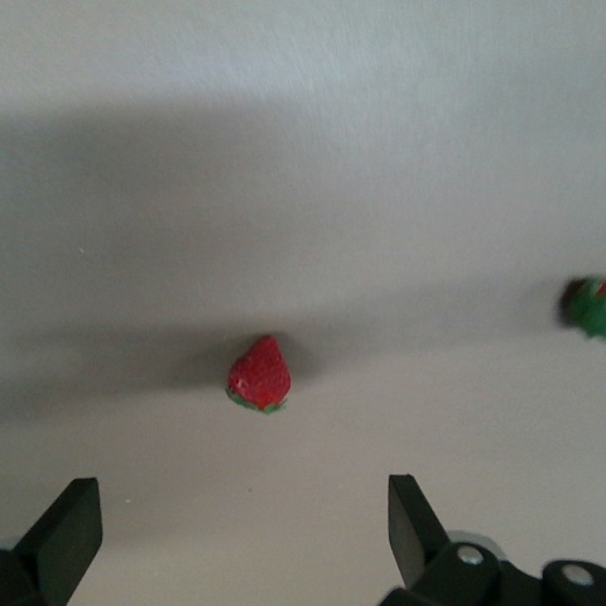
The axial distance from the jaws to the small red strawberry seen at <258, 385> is 7.3 cm.
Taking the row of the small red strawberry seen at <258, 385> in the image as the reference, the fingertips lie below it.
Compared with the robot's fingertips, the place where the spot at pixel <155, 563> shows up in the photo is lower.
